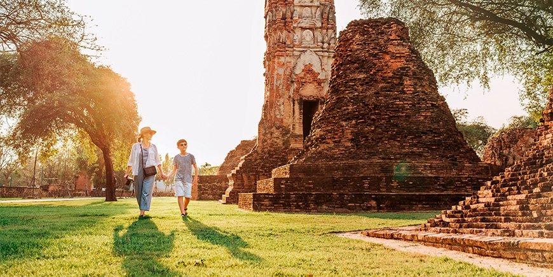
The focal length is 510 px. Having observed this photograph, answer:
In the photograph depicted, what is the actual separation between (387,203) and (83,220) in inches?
252

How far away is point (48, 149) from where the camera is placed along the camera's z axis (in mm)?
20875

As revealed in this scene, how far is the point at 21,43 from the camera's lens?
1301cm

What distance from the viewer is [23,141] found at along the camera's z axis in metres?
19.2

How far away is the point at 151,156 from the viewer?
26.0 ft

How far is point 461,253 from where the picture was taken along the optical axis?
15.0 feet

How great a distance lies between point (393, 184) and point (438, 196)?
1.30 meters

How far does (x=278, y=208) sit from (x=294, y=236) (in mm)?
6003

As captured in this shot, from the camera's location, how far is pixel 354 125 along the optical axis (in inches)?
555

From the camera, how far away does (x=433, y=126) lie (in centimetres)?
1388

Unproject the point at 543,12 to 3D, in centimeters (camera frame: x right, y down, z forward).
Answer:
(765, -360, 1460)

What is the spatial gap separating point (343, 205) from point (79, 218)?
5.73m

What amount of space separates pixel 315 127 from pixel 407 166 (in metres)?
3.40

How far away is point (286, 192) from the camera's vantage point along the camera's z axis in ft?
41.3

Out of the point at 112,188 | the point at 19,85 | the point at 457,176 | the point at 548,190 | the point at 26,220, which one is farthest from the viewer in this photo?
the point at 112,188

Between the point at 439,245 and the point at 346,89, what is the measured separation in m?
10.1

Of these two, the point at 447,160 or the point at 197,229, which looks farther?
the point at 447,160

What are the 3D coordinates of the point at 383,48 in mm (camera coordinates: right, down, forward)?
(3078, -2575, 14656)

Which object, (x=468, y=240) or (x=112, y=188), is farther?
(x=112, y=188)

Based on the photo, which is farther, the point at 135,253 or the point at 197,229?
the point at 197,229

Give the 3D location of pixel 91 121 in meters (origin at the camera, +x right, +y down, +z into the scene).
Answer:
(-7.63, -0.71, 21.02)

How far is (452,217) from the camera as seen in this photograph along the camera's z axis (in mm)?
5883

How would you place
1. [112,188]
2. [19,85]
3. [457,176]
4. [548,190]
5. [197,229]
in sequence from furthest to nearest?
[112,188] → [19,85] → [457,176] → [197,229] → [548,190]
